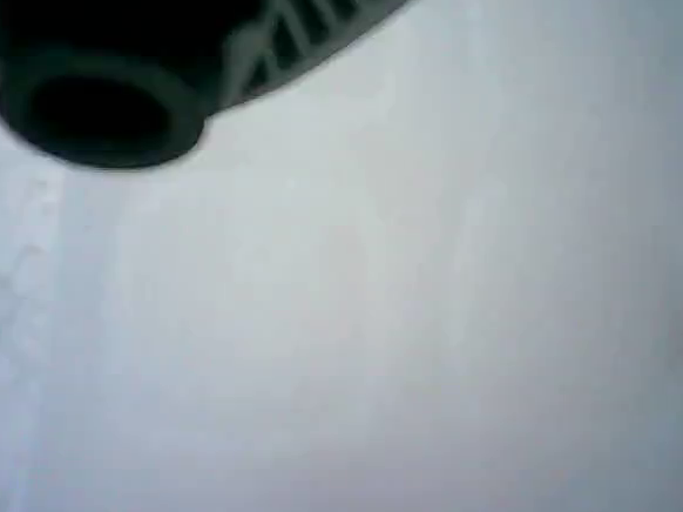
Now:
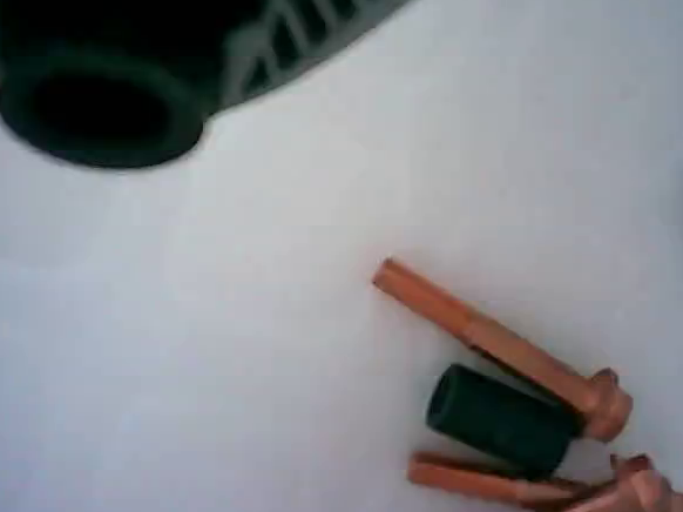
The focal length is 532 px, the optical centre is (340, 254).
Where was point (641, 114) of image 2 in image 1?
out of view
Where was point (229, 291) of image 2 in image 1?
[79, 274]
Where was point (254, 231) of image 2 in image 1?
[87, 193]
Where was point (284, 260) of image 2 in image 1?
[136, 221]
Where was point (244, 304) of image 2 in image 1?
[103, 286]
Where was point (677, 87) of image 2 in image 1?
out of view
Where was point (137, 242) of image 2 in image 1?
out of view
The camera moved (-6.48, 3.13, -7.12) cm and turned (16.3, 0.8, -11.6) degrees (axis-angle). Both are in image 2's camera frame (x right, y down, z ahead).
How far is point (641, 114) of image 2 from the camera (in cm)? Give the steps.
In image 1: out of view, so can't triangulate
Depth ≈ 31.9 cm
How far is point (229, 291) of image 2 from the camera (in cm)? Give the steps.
In image 1: (79, 274)
Lens distortion: small
Without the rotation = (79, 274) rotated by (-16.3, -0.8, 11.6) degrees = (45, 373)
Shift in x = 45 - 229 = -184 px
Pixels from centre = 45 - 340 = -295 px
Depth = (focal length · move right - pixels from centre · move ahead) / shift = (532 · (-6.48) - (-295) · (-7.12)) / (-184) = (-3447.36 - 2100.4) / (-184) = -5547.76 / (-184) = 30.2 cm
